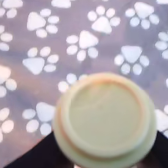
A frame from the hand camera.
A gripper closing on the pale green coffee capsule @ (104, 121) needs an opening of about 3.2 cm.
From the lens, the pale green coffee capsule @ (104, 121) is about 8.4 cm away.
